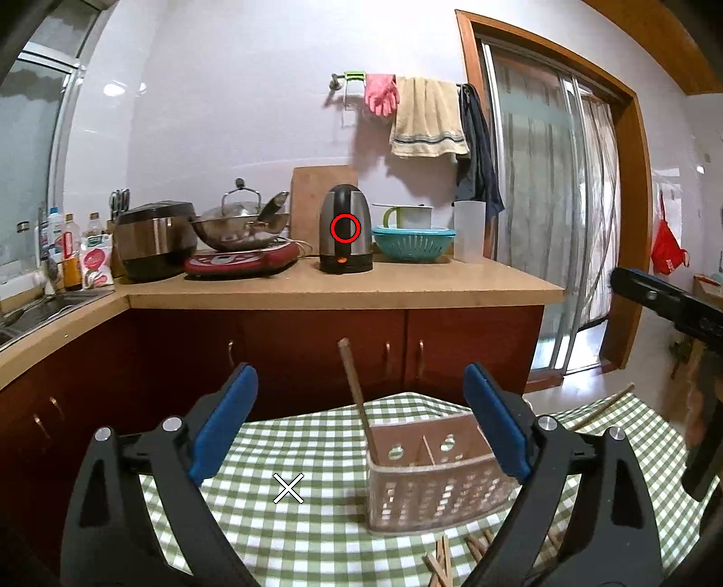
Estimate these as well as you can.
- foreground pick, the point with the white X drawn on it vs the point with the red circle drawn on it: the point with the white X drawn on it
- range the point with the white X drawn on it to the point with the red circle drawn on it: 577 millimetres
